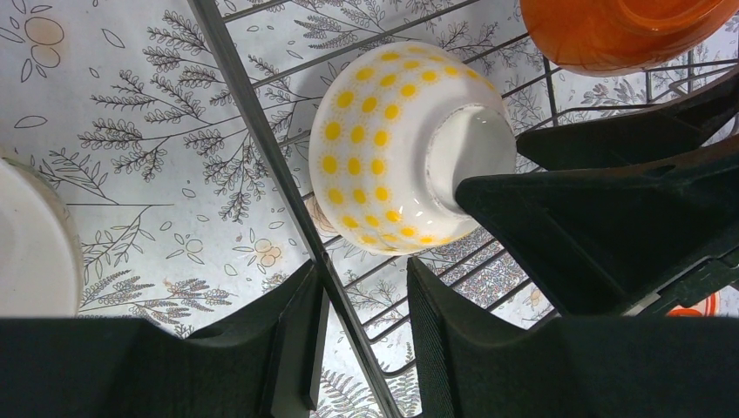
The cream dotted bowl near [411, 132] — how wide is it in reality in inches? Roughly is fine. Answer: 3
